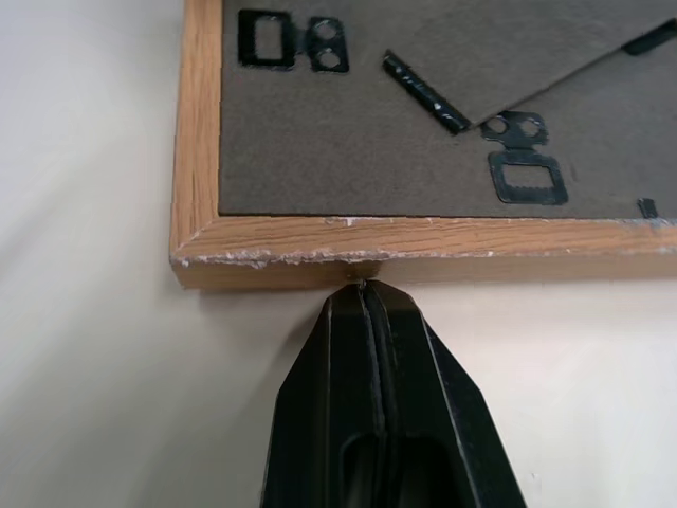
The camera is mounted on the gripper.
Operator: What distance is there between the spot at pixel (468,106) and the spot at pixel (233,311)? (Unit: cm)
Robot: 7.8 cm
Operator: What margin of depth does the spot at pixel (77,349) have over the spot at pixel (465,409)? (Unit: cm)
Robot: 3.3 cm
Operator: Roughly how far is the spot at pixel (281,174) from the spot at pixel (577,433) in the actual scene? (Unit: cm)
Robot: 9.5 cm
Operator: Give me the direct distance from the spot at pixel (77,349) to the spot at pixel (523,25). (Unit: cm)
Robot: 14.5 cm
